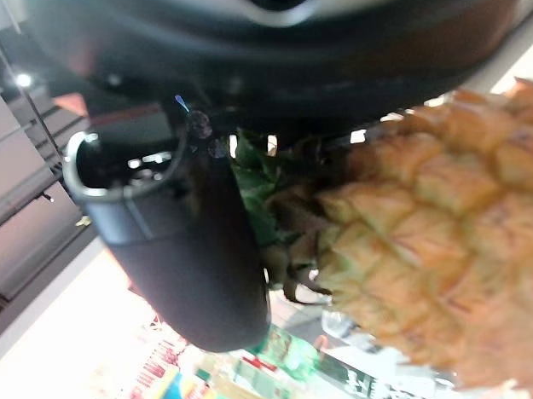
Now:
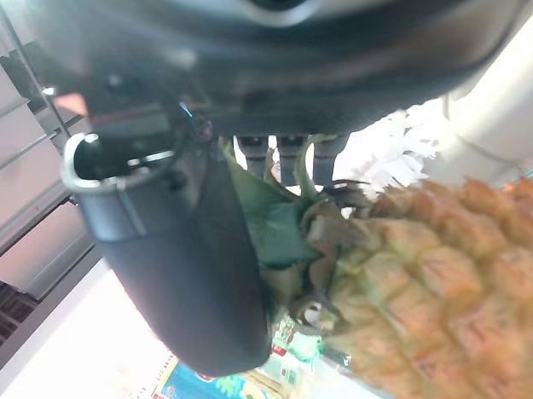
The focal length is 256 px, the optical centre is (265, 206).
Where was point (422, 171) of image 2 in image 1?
hidden
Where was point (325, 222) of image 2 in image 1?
moved
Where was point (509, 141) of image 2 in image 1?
hidden
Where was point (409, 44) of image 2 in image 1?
on the gripper
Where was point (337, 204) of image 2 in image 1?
moved
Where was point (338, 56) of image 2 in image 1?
on the gripper
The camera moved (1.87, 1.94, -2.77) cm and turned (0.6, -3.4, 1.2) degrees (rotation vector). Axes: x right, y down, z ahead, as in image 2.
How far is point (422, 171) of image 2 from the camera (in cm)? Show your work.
Match in image 1: hidden, so can't triangulate
Estimated depth ≈ 43.3 cm
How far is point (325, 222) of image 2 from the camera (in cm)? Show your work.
Match in image 1: it moved, so can't triangulate
Estimated depth ≈ 12.7 cm
